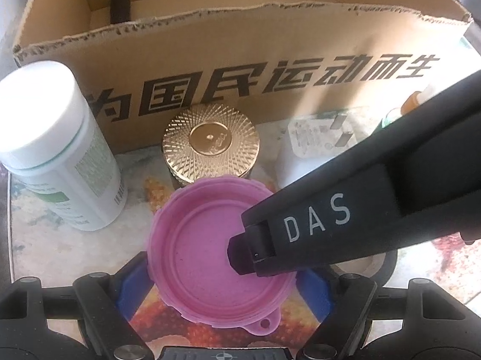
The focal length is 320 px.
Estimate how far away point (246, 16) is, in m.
0.14
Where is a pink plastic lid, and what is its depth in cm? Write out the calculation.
Pixel: (199, 246)
Edges: (208, 325), (240, 178)
Size in pixels = sqrt((240 - 208)^2 + (325 - 178)^2) = 150 px
Real size: about 6.5 cm
Distance = focal length * real size / size in pixels = 320 * 6.5 / 150 = 13.9 cm
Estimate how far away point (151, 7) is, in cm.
29.2
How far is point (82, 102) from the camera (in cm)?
12.4
